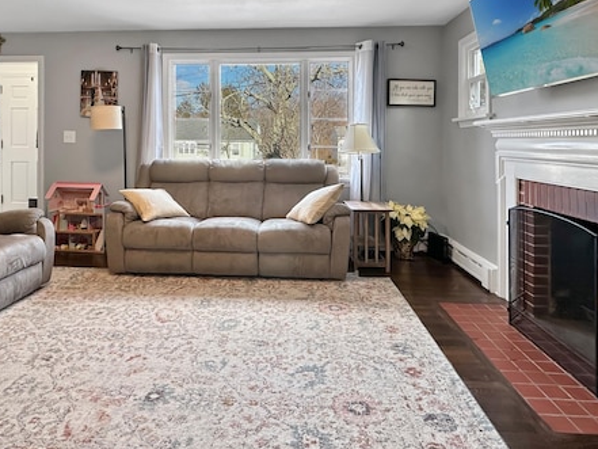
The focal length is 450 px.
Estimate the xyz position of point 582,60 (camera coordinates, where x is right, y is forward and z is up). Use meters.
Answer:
(1.30, 2.17, 0.76)

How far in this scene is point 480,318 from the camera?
3030 millimetres

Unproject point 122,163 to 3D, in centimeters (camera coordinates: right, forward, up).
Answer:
(-194, 484, 67)

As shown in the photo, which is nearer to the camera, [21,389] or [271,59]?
[21,389]

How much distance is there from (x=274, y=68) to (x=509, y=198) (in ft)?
9.01

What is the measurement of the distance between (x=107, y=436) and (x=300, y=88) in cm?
394

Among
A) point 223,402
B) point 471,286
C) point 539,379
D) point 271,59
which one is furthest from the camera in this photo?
point 271,59

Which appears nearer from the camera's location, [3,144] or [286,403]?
[286,403]

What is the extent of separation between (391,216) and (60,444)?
3407 mm

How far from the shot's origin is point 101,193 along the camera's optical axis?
15.5 feet

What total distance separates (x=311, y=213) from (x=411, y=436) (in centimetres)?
226

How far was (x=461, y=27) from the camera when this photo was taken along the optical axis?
13.8 feet

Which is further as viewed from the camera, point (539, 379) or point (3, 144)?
point (3, 144)

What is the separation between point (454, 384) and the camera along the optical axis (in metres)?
2.14

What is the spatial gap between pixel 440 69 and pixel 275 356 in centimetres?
365

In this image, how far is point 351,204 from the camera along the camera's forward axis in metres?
4.28

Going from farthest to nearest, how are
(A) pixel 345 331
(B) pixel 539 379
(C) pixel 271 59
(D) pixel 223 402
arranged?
(C) pixel 271 59
(A) pixel 345 331
(B) pixel 539 379
(D) pixel 223 402

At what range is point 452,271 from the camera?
164 inches

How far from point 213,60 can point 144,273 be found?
7.92 ft

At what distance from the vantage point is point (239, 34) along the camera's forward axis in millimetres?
4708

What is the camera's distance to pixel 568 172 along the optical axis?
99.6 inches

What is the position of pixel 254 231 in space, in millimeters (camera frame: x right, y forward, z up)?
(-375, 3731, -52)

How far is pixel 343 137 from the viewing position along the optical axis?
15.7 feet
